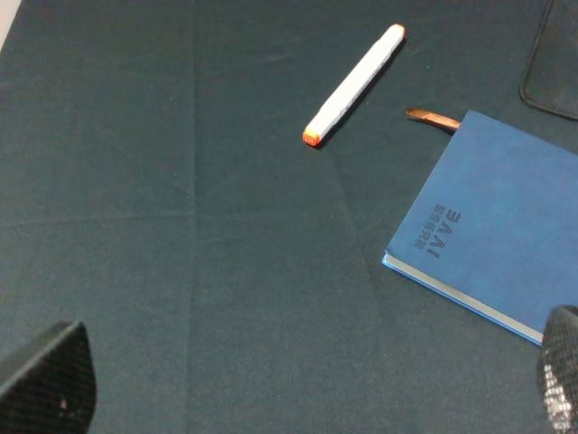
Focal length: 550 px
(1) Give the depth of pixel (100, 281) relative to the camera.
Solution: approximately 0.378 meters
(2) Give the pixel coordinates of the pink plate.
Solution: no pink plate in view
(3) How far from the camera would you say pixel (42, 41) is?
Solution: approximately 0.512 meters
